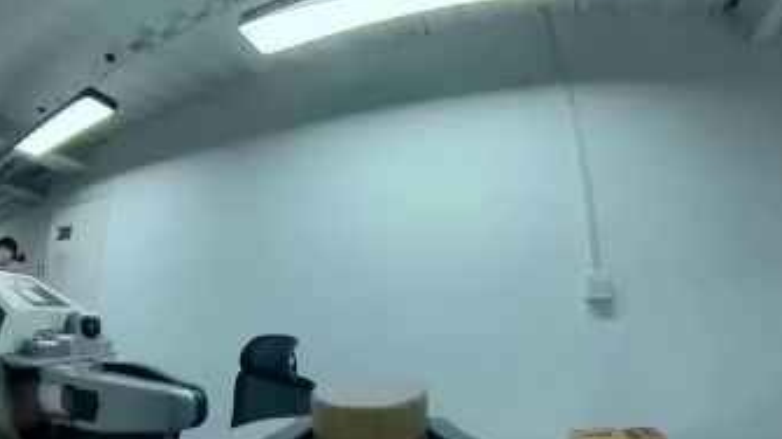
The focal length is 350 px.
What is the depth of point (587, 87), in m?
1.28
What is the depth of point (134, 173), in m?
2.27
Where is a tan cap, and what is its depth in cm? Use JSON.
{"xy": [376, 419], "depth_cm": 8.6}
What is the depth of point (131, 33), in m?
1.47
